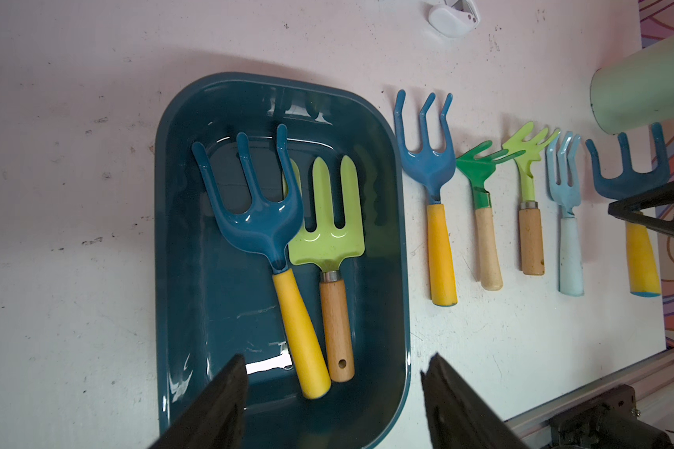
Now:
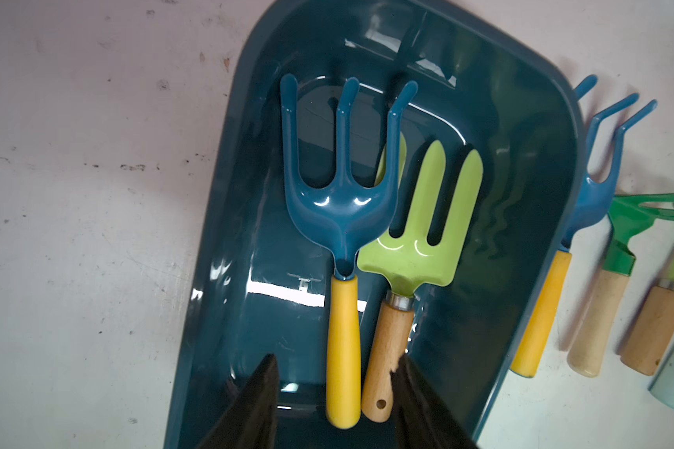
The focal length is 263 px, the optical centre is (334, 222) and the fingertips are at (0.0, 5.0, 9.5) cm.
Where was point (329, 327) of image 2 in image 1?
[282, 316]
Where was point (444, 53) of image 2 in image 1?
[307, 103]
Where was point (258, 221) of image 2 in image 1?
[202, 252]
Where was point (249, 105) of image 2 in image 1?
[170, 170]
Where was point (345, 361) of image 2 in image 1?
[301, 337]
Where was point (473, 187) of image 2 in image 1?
[353, 180]
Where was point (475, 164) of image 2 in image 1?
[349, 165]
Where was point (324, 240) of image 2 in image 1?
[257, 248]
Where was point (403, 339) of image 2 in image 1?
[341, 303]
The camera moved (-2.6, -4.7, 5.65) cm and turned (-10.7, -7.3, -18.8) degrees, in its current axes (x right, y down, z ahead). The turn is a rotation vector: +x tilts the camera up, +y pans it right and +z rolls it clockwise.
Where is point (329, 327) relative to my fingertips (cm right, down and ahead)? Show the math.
In image 1: (282, 316)
Lens distortion: small
Corrected for the turn = (282, 316) rotated by (10.7, 7.3, 18.8) degrees = (299, 248)
Shift in y = 248 - 327 = -79 px
Pixels from centre = 248 - 222 = 26 px
Depth = (focal length × move down - pixels from centre × move ahead) / shift = (263 × (-4.7) - 26 × 5.65) / (-79) = (-1236.1 - 146.9) / (-79) = -1383 / (-79) = 17.5 cm
Right of the camera ≈ -0.3 cm
Down from the camera ≈ 6.6 cm
From the fingertips = (right, down, depth) - fingertips = (-0.3, 6.6, 17.5) - (0.0, 5.0, 9.5) = (-0.3, 1.6, 8.0) cm
Between the fingers? no
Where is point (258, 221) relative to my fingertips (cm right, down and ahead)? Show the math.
In image 1: (202, 252)
Lens distortion: small
Corrected for the turn = (202, 252) rotated by (10.7, 7.3, 18.8) degrees = (245, 166)
Shift in y = 166 - 221 = -55 px
Pixels from centre = 166 - 222 = -56 px
Depth = (focal length × move down - pixels from centre × move ahead) / shift = (263 × (-4.7) - (-56) × 5.65) / (-55) = (-1236.1 - (-316.4)) / (-55) = -919.7 / (-55) = 16.7 cm
Right of the camera = (x - centre x) × depth / focal length = (258 - 334) × 16.7 / 263 = -4.8 cm
Down from the camera = (y - centre y) × depth / focal length = (221 - 222) × 16.7 / 263 = -0.1 cm
From the fingertips = (right, down, depth) - fingertips = (-4.8, -0.1, 16.7) - (0.0, 5.0, 9.5) = (-4.8, -5.1, 7.2) cm
Between the fingers? no
